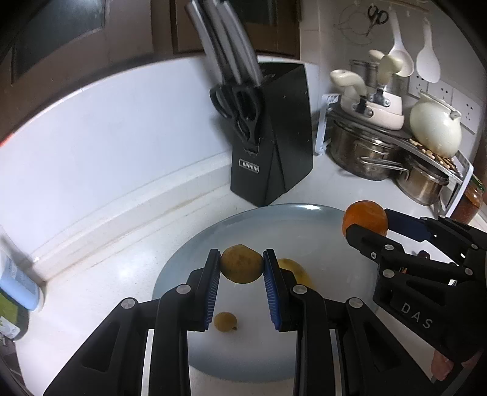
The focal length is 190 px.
- If you crop this photo from the top edge downward, is the brownish fruit at <240, 264> the last of the two to be cut away, compared with the black knife block at <262, 175>?
- yes
- If a loop walks image rows from top to bottom, which of the black knife block at <262, 175> or the brownish fruit at <240, 264> does it hit last?
- the brownish fruit
- Suppose a person claims the black knife block at <262, 175> is closer to the lens than the brownish fruit at <240, 264>. Is that person wrong or right?
- wrong
